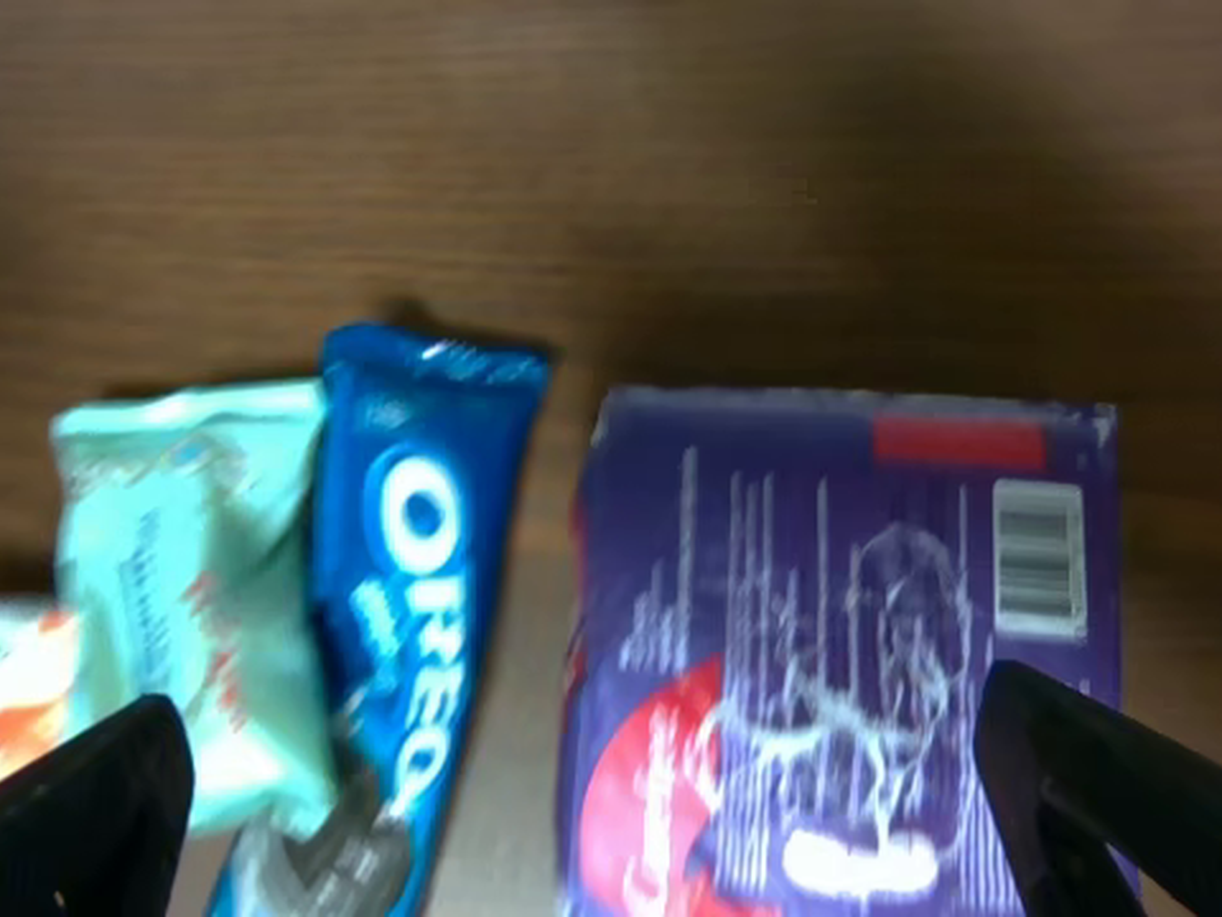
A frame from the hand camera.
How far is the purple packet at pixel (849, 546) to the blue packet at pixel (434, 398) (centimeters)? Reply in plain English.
The purple packet at pixel (849, 546) and the blue packet at pixel (434, 398) sit about 11.0 centimetres from each other.
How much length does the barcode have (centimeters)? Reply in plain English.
From one end to the other, the barcode is roughly 3.2 centimetres.
